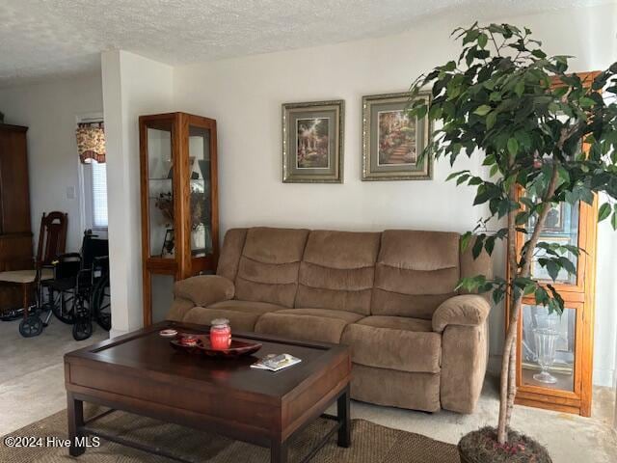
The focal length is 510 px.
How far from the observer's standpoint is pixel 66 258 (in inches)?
198

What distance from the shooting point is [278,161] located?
418cm

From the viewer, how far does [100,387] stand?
2.27 meters

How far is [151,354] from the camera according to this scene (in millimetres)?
2371

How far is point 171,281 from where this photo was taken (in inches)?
167

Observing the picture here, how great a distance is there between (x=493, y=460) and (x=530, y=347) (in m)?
1.41

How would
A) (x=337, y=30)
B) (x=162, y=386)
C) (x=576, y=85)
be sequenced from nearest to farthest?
1. (x=576, y=85)
2. (x=162, y=386)
3. (x=337, y=30)

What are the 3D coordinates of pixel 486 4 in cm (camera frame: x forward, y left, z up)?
(313, -109, 139)

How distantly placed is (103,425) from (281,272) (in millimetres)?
1541

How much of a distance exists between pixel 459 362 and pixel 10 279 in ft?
13.7

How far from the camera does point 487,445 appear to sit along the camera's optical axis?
1.88 metres

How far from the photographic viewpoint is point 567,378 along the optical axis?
2939 mm

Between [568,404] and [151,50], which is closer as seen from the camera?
[568,404]

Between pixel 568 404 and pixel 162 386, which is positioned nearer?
pixel 162 386

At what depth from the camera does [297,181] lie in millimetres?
4078

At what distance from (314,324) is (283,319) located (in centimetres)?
21

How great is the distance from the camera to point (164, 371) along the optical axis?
6.95 feet

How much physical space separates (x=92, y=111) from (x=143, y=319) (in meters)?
2.23

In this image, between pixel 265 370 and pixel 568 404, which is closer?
pixel 265 370

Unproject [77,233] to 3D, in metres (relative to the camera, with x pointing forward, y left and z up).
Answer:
(5.28, 2.39, -0.02)

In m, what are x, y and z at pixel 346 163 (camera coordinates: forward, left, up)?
(3.91, -0.29, 0.52)

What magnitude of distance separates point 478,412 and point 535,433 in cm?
32

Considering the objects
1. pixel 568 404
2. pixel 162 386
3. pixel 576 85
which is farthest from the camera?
pixel 568 404
